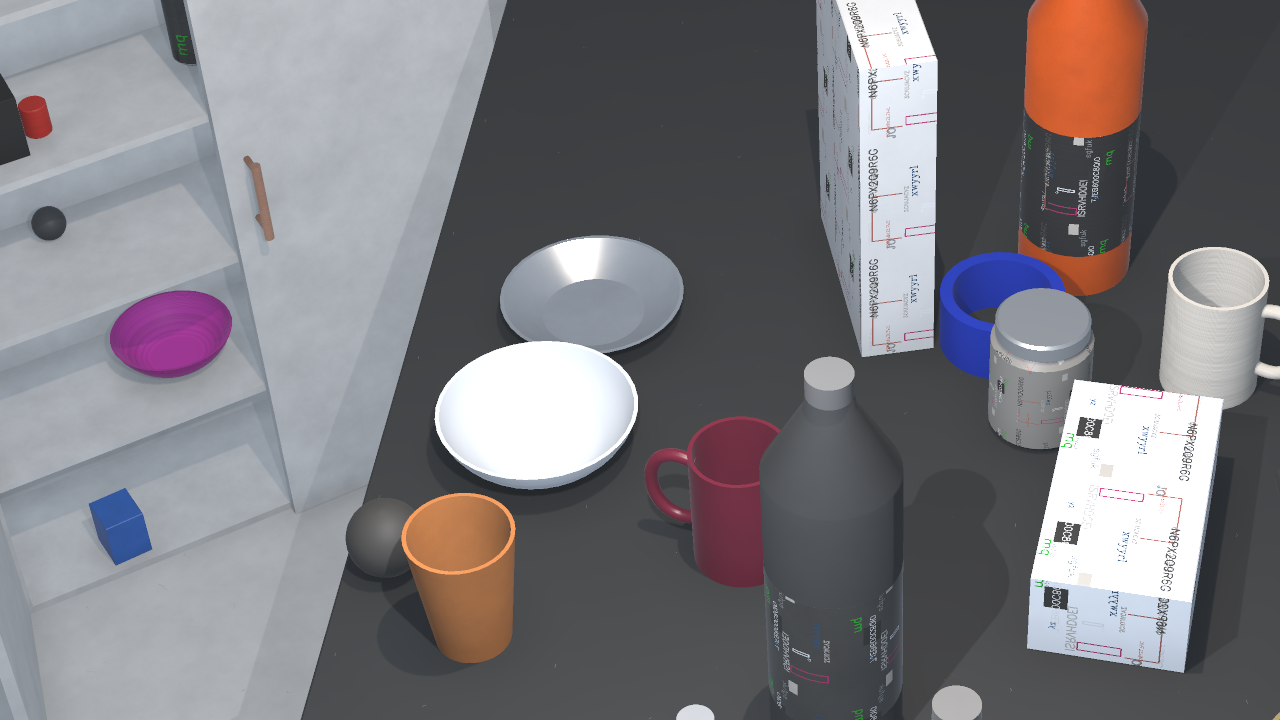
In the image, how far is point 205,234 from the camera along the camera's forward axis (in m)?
3.016

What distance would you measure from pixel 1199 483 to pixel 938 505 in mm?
196

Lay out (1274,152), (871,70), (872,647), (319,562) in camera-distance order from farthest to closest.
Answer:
(319,562) > (1274,152) > (871,70) > (872,647)

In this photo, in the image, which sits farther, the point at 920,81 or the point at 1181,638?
the point at 920,81

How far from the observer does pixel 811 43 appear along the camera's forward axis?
92.02 inches

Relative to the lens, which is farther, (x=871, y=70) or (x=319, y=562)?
(x=319, y=562)

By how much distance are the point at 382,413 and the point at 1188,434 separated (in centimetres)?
155.0

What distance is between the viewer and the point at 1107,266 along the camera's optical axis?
204.4 cm

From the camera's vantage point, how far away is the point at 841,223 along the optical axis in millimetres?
2034

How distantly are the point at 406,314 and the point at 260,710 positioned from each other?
501mm

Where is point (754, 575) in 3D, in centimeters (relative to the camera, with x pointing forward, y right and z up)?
(183.9, 8.0, -15.1)

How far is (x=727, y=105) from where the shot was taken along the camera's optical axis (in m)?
2.275

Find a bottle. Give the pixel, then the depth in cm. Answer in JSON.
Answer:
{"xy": [833, 557], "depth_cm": 158.5}

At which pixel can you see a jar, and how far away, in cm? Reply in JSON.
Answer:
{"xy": [1037, 365], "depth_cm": 187.3}

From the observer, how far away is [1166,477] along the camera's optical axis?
1801 millimetres

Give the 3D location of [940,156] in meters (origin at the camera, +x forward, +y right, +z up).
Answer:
(2.202, 0.253, 0.171)

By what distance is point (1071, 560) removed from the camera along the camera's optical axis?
174.8 cm

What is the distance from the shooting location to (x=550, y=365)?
199.6 centimetres

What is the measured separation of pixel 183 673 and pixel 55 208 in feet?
1.838
